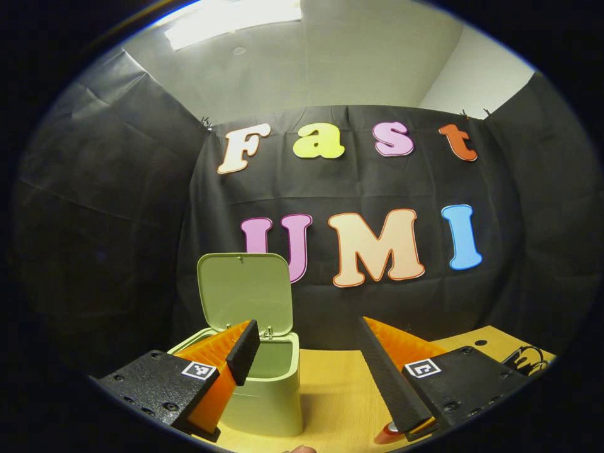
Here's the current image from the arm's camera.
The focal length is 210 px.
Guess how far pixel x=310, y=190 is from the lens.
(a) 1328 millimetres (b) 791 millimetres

(b) 791 millimetres

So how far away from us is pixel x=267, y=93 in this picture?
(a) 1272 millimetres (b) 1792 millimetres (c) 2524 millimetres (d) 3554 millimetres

(b) 1792 millimetres

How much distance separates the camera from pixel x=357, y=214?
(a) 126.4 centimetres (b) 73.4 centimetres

(b) 73.4 centimetres

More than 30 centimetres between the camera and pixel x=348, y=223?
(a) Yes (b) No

(a) Yes

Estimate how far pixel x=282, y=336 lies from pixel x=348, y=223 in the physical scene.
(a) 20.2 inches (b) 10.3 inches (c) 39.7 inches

(a) 20.2 inches

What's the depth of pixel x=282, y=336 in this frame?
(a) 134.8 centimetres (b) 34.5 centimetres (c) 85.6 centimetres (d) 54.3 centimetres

(b) 34.5 centimetres

